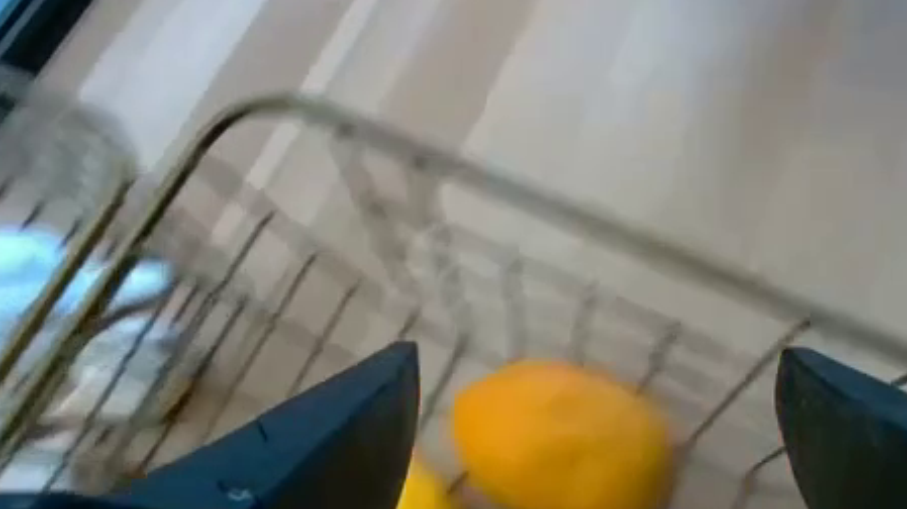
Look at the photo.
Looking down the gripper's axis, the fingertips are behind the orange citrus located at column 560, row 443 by nine centimetres.
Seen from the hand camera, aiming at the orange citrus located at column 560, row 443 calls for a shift down.
